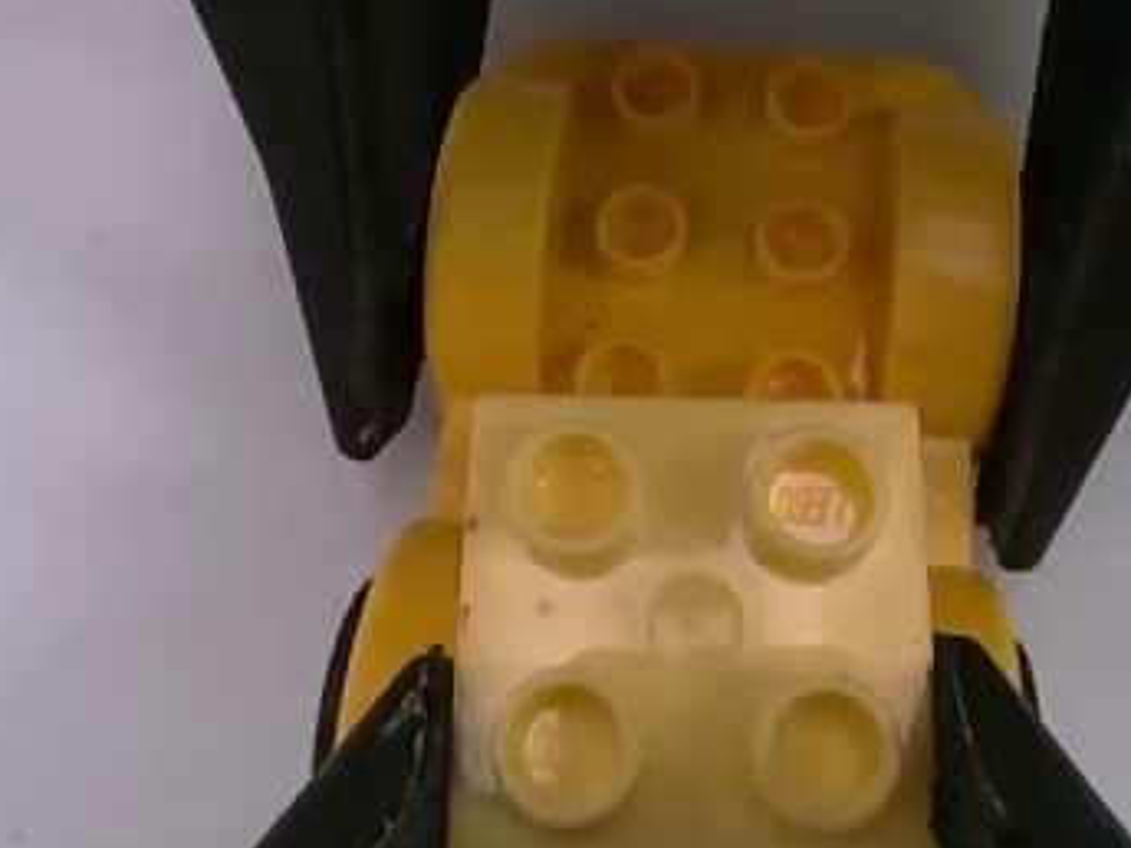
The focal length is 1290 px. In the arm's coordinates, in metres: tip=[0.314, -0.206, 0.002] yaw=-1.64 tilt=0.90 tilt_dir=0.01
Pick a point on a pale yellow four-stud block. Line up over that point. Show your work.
Pale yellow four-stud block: at (695, 724)
Spot straight below the gripper: (646, 728)
Gap right in the image: about 0.004 m
Gap up in the image: about -0.001 m
Image right, in the arm's axes = (cos(yaw), sin(yaw)) = (cos(-1.64), sin(-1.64)) = (-0.069, -0.998)
Image up, in the arm's axes = (-sin(yaw), cos(yaw)) = (0.998, -0.069)
Move = gap right * image right + gap up * image up = 0.004 * (-0.069, -0.998) + (-0.001) * (0.998, -0.069) = (-0.001, -0.004) m
Target = tip + move = (0.314, -0.206) + (-0.001, -0.004) = (0.313, -0.210) m
Length of the move = sqrt((-0.001)^2 + (-0.004)^2) = 0.004 m
Lined up already (within 0.02 m)? 0.004 < 0.02, so yes
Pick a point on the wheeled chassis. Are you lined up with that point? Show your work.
Wheeled chassis: at (708, 231)
Spot straight below the gripper: (646, 728)
Gap right in the image: about 0.005 m
Gap up in the image: about 0.044 m
Image right, in the arm's axes = (cos(yaw), sin(yaw)) = (cos(-1.64), sin(-1.64)) = (-0.069, -0.998)
Image up, in the arm's axes = (-sin(yaw), cos(yaw)) = (0.998, -0.069)
Move = gap right * image right + gap up * image up = 0.005 * (-0.069, -0.998) + 0.044 * (0.998, -0.069) = (0.044, -0.008) m
Target = tip + move = (0.314, -0.206) + (0.044, -0.008) = (0.358, -0.214) m
Length of the move = sqrt(0.044^2 + (-0.008)^2) = 0.045 m
Lined up (within 0.02 m)? 0.045 >= 0.02, so no
